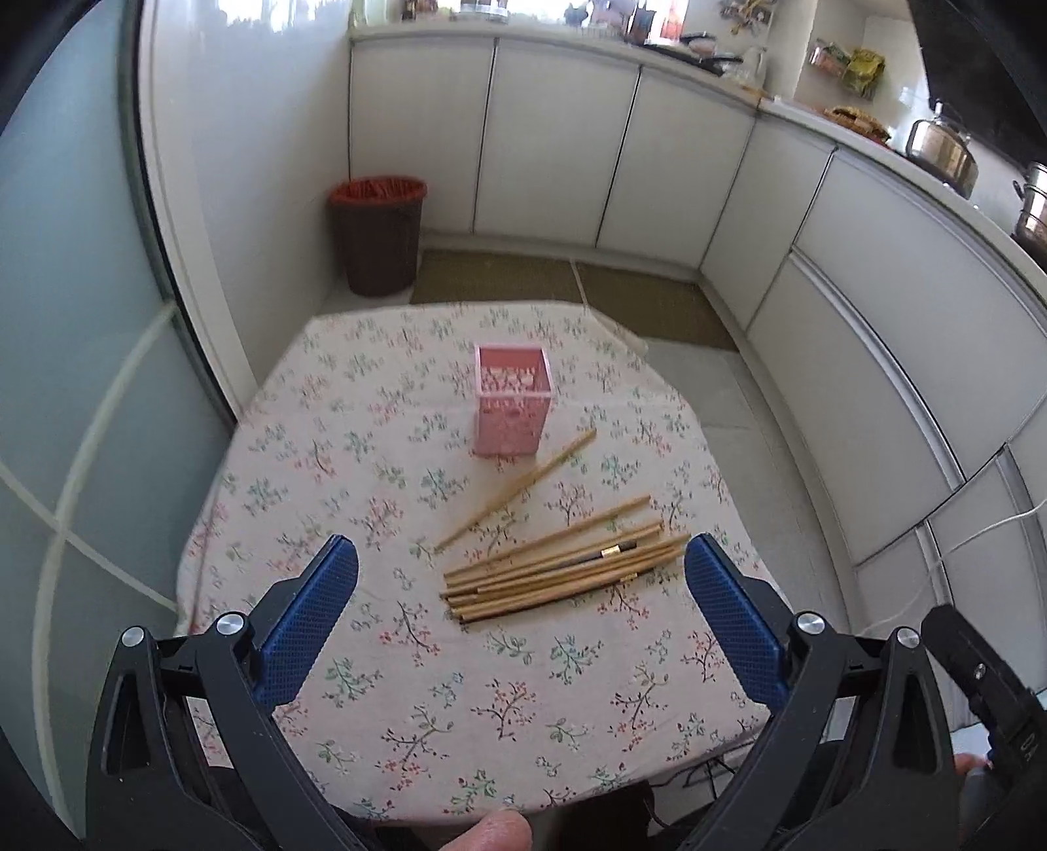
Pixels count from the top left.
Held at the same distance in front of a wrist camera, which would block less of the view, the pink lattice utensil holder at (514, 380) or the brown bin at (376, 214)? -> the pink lattice utensil holder
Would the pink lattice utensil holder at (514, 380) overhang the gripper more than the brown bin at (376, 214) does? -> no
